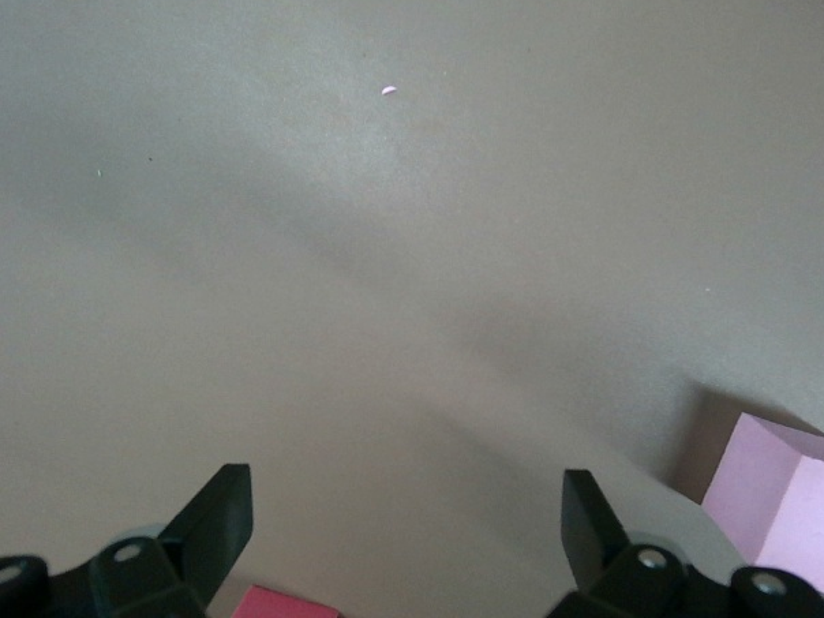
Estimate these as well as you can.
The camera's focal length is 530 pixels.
Q: how much left or right till im lined up with the pink block at (789, 495)
Use cm.
A: right: 17.7
Q: Give the along-axis distance from the fingertip plane to the pink block at (789, 495). Use cm. Digits only.
A: 8.3
Q: Going by the picture from the wrist, should the gripper shift up or shift down to point at the pink block at (789, 495)?
A: down
